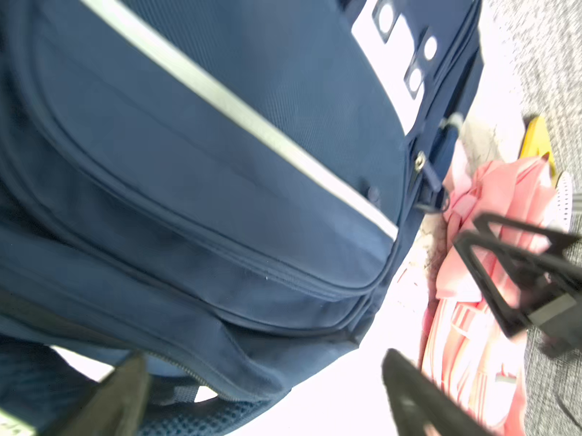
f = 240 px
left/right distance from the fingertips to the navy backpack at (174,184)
Left 34 millimetres.
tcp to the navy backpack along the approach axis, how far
33 millimetres.
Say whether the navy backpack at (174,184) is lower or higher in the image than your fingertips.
Higher.
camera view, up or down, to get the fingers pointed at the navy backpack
Up.
